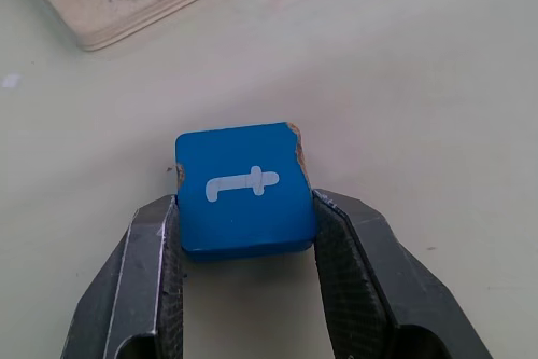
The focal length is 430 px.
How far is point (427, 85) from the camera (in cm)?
12.1
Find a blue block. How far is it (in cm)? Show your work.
Pixel: (243, 187)
Endpoints: (178, 198), (309, 185)
Size in pixels = √((309 - 178)² + (198 - 185)²) = 132 px
Actual size ≈ 3.0 cm
Depth = focal length × actual size / size in pixels = 430 × 3.0 / 132 = 9.8 cm
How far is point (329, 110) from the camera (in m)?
0.120
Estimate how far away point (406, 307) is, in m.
0.059
